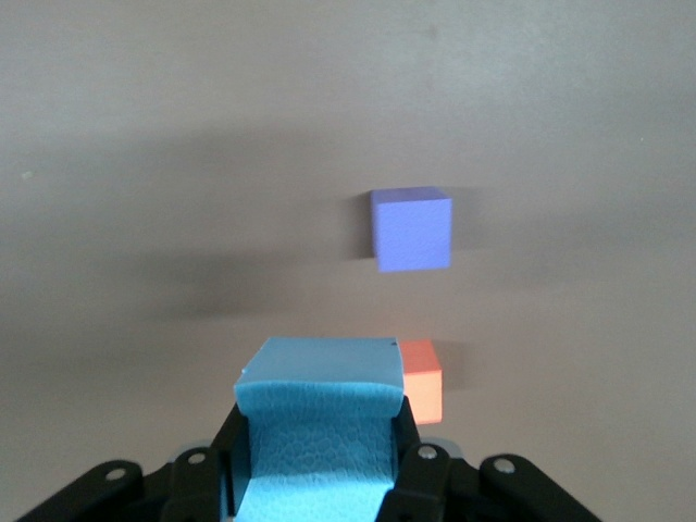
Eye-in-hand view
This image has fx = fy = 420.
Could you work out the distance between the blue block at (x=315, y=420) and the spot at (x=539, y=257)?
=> 34.4 centimetres
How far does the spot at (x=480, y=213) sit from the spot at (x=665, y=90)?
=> 19.0 centimetres
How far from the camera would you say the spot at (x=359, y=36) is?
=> 34.8 centimetres
